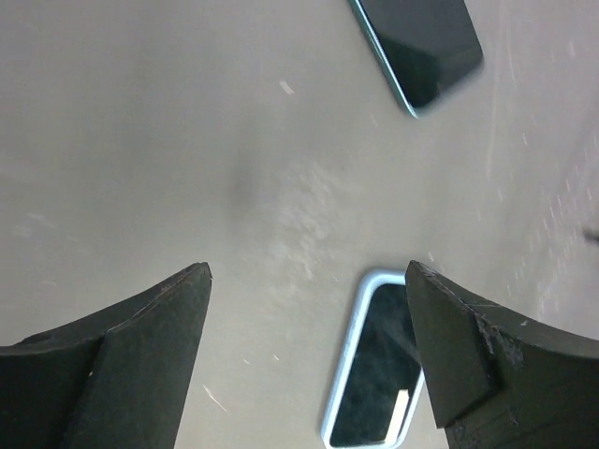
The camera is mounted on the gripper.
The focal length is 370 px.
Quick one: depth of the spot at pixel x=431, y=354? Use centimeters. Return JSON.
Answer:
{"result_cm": 11.8}
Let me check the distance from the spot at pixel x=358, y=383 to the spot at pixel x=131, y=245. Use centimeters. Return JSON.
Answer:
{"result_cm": 19.3}
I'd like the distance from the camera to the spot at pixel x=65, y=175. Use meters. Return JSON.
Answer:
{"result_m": 0.194}
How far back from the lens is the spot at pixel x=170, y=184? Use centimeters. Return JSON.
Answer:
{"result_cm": 21.3}
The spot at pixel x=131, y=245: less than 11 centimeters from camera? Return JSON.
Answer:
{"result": false}
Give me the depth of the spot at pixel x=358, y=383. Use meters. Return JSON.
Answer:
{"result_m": 0.280}
